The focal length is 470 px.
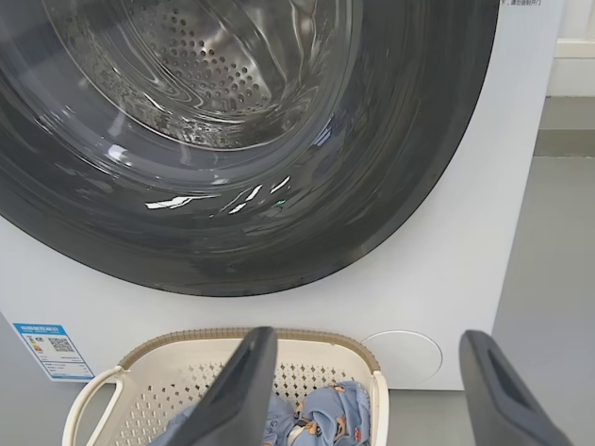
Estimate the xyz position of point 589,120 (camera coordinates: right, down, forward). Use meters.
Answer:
(0.732, -0.261, 1.124)

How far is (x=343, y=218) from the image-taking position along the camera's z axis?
15.55 inches

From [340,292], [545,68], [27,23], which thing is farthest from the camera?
[340,292]

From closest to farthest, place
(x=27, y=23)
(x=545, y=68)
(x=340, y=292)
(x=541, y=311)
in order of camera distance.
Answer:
(x=545, y=68) < (x=27, y=23) < (x=340, y=292) < (x=541, y=311)

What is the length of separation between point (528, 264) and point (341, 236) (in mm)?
529

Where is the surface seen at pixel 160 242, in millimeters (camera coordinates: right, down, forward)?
(-124, 20, 447)

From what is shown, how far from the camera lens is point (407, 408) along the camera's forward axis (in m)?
0.565

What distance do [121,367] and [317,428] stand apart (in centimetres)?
21.6

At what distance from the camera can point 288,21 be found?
1.279ft

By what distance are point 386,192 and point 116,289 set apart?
1.067 ft

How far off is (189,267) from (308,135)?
0.542 ft

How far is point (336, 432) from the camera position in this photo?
44.0 cm

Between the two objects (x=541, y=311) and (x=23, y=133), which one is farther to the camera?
(x=541, y=311)

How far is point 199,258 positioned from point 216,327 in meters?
0.132

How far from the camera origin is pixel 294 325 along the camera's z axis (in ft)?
1.728

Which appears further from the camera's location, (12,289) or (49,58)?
(12,289)

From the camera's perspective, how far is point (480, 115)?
0.365 m

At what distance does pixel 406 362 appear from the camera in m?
0.535

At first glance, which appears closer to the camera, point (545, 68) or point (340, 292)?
point (545, 68)

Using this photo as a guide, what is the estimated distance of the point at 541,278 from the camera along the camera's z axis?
0.745 m

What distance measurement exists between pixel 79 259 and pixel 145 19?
0.745ft

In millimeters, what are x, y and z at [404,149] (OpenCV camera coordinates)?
(81, -55, 353)

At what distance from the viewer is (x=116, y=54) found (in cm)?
42.9
